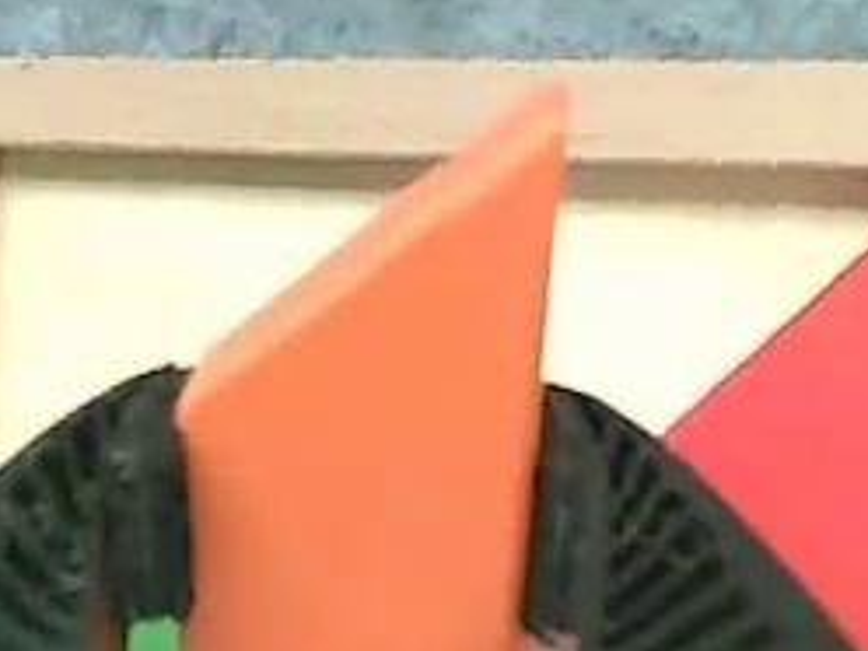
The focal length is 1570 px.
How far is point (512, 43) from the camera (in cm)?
16.8
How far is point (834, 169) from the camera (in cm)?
14.9
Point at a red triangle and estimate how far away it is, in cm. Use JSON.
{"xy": [813, 425], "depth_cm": 14.4}
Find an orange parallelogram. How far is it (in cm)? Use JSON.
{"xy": [369, 516], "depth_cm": 11.6}
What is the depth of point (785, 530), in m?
0.14
